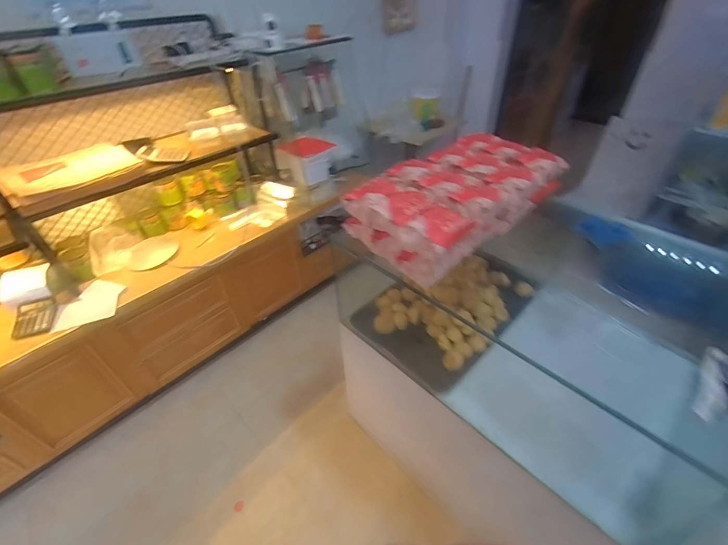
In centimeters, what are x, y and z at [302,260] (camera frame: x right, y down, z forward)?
(-35.2, -7.0, 198.8)

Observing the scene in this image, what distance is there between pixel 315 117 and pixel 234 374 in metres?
1.587

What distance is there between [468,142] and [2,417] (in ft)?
6.151

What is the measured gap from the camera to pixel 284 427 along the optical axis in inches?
63.05

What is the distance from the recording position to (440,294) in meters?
1.159

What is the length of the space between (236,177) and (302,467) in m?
1.435

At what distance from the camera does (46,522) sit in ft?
4.464

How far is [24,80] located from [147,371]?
45.43 inches

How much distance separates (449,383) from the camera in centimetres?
96.5

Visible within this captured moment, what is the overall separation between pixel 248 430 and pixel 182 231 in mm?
986

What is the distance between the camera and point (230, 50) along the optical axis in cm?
147.9

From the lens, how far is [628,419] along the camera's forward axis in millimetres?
559

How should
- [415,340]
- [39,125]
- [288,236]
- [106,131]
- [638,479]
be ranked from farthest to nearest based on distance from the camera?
[288,236] → [106,131] → [39,125] → [415,340] → [638,479]

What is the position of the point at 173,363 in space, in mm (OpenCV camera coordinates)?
(-909, 433, 1646)

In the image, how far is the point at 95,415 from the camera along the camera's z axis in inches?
58.75

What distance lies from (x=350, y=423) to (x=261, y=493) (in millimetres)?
448

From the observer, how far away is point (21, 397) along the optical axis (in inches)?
49.00

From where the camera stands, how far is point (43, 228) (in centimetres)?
144.2

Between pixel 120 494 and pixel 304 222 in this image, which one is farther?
pixel 304 222

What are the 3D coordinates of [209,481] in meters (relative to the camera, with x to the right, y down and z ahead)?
(-0.640, 0.863, 1.427)

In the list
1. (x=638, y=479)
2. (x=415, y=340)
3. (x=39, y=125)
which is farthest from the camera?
(x=39, y=125)

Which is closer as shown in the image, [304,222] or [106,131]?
[106,131]

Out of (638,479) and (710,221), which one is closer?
(638,479)
